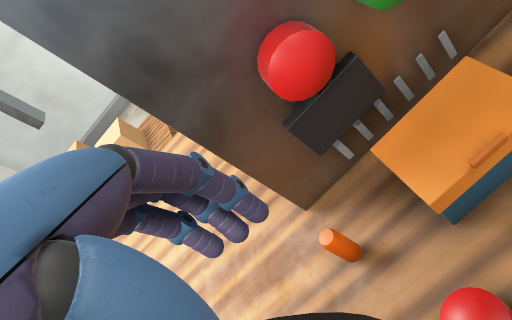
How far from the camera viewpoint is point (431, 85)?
522 millimetres

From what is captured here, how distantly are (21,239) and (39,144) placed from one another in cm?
428.5

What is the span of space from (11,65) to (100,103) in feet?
2.571

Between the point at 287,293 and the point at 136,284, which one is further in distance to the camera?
the point at 287,293

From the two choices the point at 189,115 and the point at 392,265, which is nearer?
the point at 189,115

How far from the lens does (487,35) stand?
0.507 meters

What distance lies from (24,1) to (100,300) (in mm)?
320

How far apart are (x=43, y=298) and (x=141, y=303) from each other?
0.018 m

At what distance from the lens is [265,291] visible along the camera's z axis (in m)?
0.562

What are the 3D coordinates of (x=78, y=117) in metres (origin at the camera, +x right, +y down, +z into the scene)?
(-1.729, -0.414, 3.810)

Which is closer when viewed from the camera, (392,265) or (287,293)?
(392,265)

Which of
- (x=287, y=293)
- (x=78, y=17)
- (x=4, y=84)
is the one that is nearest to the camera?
(x=78, y=17)

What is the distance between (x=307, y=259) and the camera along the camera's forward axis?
21.20 inches

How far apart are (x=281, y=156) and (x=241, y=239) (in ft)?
0.928

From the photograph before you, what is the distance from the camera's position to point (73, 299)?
0.250 ft

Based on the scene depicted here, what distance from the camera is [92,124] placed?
12.791 ft

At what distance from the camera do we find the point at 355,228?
0.510 meters

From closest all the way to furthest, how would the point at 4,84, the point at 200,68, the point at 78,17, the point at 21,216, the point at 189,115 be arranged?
the point at 21,216 < the point at 78,17 < the point at 200,68 < the point at 189,115 < the point at 4,84

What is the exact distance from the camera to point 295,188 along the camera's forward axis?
54.1 centimetres

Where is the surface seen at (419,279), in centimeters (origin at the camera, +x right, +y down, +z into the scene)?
(17.9, 13.1, 42.8)

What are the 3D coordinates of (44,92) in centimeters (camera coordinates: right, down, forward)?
(-193.1, -61.6, 357.1)

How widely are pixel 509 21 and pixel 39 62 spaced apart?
3.728 meters

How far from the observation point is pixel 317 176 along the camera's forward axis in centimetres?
54.3
